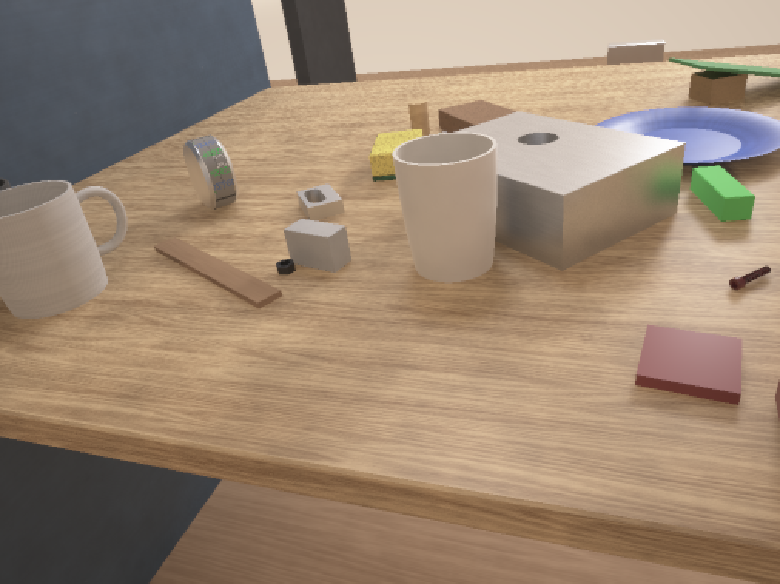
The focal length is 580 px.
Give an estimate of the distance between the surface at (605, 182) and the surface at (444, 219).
about 0.137 metres
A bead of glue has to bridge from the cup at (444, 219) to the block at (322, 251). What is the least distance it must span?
about 0.059 metres
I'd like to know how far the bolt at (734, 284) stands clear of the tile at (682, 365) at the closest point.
about 0.072 metres
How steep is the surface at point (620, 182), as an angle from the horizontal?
about 90 degrees
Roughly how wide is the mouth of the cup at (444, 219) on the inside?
about 0.078 metres
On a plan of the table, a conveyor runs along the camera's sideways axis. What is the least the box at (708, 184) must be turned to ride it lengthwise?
about 85 degrees
